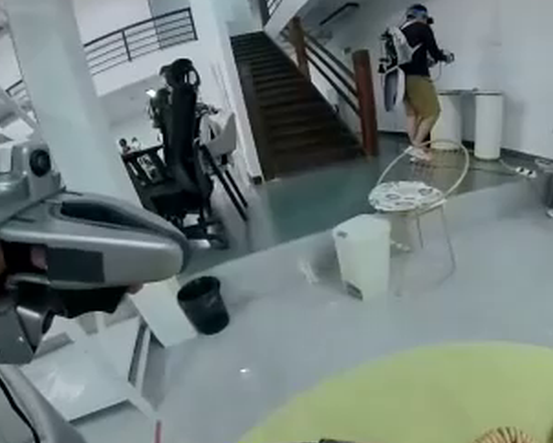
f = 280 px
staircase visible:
Yes
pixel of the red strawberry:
No red strawberry in view
